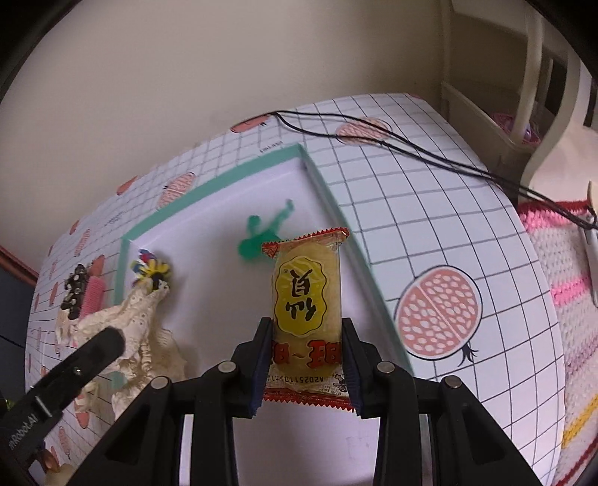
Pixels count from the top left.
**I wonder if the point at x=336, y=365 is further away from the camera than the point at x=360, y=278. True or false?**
false

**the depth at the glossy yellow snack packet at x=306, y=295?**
approx. 115 millimetres

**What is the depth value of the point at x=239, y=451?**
approx. 118 millimetres

